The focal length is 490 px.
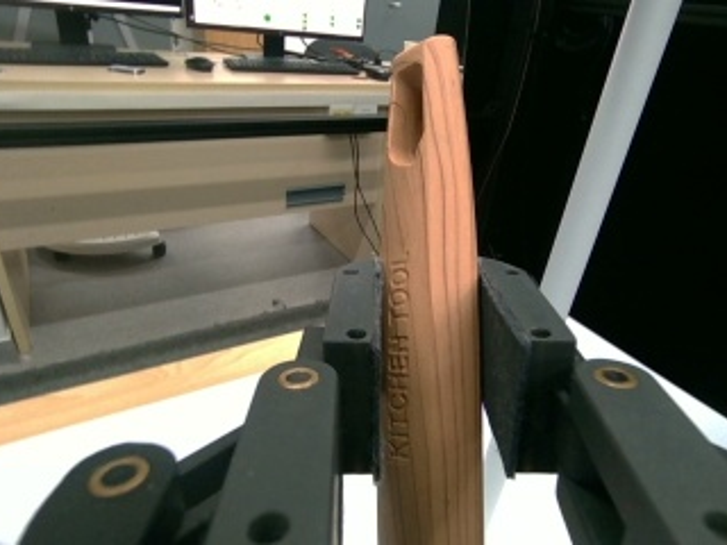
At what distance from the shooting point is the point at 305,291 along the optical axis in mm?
1887

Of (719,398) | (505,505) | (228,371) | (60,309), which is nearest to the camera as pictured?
(505,505)

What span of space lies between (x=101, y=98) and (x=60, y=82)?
93mm

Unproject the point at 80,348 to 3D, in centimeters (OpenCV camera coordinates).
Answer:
(-84.7, 22.9, 149.2)

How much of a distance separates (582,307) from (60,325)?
1.61 m

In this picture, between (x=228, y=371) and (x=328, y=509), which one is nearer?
(x=328, y=509)

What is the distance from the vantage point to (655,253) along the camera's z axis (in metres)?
1.21

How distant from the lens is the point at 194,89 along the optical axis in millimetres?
1311

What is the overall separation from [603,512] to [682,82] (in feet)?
4.30

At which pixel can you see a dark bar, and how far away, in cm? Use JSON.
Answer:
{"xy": [123, 135], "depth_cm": 98.3}

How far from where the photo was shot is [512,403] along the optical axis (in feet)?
0.26

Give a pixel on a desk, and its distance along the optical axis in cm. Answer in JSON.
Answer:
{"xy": [166, 185], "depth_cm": 144.0}

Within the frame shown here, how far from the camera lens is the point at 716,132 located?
3.422 ft

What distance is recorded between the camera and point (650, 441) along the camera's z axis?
57mm

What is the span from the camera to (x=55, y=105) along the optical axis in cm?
117.1

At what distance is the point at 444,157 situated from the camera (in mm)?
92

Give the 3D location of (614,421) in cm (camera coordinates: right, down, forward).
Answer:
(3.1, 1.8, 6.0)

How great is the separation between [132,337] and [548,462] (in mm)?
1673

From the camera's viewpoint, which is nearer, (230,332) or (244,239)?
(230,332)
